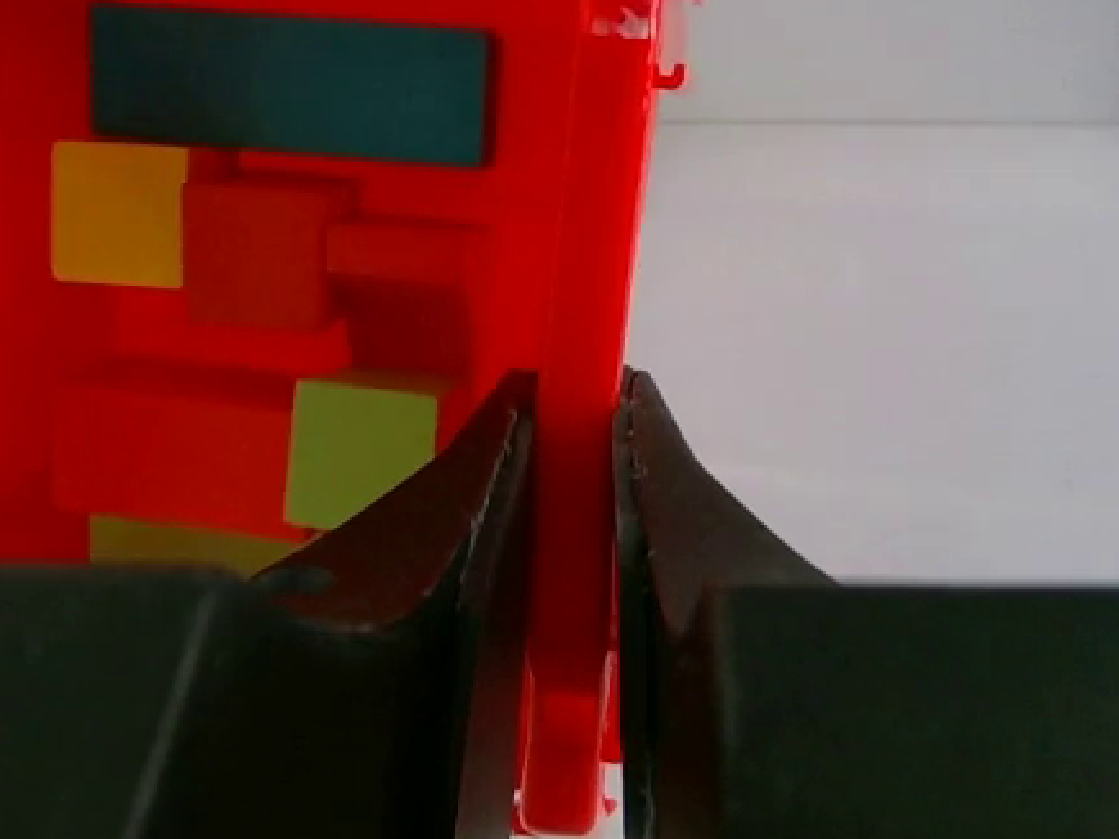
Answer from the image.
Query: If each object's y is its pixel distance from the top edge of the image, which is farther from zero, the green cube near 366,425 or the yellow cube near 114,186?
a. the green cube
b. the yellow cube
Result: a
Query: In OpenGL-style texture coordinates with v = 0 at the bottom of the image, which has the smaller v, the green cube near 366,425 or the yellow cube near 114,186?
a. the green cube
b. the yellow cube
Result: a
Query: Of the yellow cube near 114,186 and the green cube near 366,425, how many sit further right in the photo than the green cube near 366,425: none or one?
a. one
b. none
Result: b
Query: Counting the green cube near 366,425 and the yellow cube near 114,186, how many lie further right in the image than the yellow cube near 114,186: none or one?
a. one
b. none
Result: a
